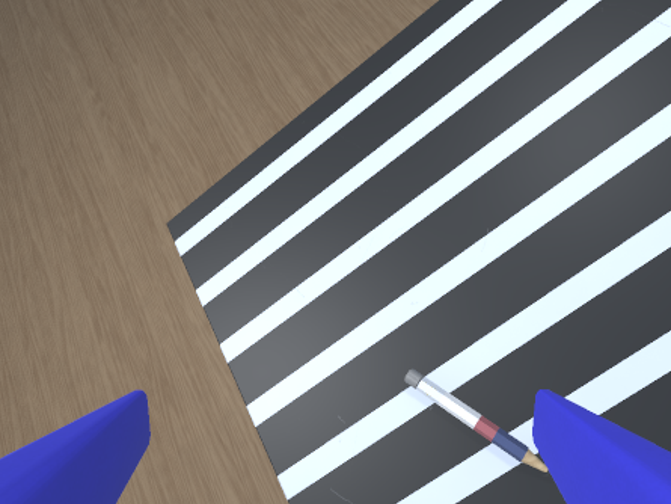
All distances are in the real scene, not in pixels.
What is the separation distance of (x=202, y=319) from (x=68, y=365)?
0.580 metres

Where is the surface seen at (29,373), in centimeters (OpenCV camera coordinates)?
(-111.9, 44.5, 173.0)

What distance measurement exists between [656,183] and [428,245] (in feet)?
0.510

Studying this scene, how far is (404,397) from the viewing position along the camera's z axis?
1.069 ft

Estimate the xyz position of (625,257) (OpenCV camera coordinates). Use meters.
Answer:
(0.189, 0.004, 0.292)

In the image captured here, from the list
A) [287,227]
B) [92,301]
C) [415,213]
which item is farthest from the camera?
[92,301]

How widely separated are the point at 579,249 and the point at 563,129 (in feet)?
0.300

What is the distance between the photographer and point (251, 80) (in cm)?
166.3

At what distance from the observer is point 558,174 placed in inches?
12.64

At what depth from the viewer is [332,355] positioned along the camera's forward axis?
35.5 centimetres

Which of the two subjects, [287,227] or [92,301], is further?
[92,301]

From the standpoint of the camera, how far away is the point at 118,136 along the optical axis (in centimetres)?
187.1

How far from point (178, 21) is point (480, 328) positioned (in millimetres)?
2018

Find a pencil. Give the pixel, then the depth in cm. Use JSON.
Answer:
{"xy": [474, 420], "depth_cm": 29.5}

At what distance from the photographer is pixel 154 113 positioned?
182.1cm

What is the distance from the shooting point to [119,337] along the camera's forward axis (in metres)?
1.603

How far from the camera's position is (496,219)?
331mm

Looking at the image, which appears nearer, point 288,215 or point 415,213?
point 415,213
